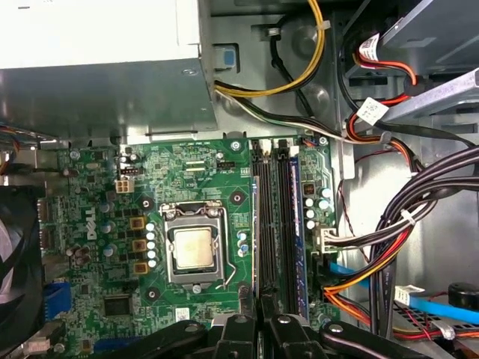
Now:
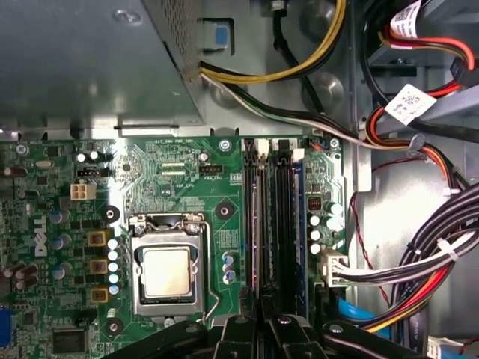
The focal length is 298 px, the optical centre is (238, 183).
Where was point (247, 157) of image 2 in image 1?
[254, 154]
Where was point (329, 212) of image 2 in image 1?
[321, 195]
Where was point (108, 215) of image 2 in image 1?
[145, 204]
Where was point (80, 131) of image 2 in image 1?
[117, 138]
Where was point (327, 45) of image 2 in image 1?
[313, 66]
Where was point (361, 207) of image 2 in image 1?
[347, 191]
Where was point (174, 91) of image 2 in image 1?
[202, 107]
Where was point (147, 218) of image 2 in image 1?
[176, 205]
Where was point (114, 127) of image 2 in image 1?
[146, 134]
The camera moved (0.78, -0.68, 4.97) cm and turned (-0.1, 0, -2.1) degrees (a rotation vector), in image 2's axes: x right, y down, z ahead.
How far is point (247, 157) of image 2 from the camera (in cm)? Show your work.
Same point in image 1: (254, 154)
Lens distortion: small
Corrected for the turn = (254, 154) rotated by (0.1, 0, 2.1) degrees = (255, 154)
Parallax in x = 255 − 247 = 8 px, too small to triangulate
Depth by eye ≈ 18.9 cm
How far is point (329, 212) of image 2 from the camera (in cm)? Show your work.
Same point in image 1: (321, 195)
Lens distortion: small
Corrected for the turn = (321, 195) rotated by (0.1, 0, 2.1) degrees = (321, 198)
Parallax in y = 198 − 212 = -14 px
Pixels from centre = 198 − 183 = 15 px
Depth = (focal length × move down − pixels from centre × move ahead) / parallax = (298 × (-0.68) − 15 × 4.97) / (-14) = (-202.64 − 74.55) / (-14) = -277.19 / (-14) = 19.8 cm
